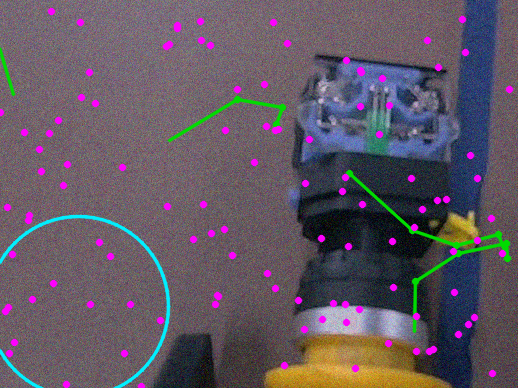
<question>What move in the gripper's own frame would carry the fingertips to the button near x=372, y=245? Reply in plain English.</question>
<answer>About 0.4 cm left, 3.0 cm up and 0.5 cm back.</answer>
